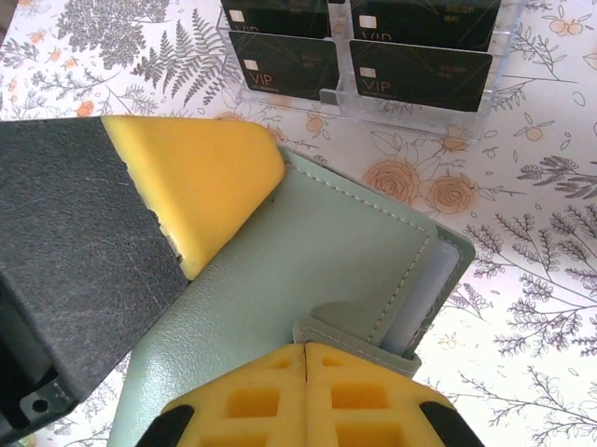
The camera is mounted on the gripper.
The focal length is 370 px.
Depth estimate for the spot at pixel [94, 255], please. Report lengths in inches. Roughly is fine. 3 inches
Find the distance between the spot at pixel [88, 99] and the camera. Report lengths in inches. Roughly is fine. 15 inches
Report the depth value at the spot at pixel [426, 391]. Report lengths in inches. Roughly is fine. 3 inches
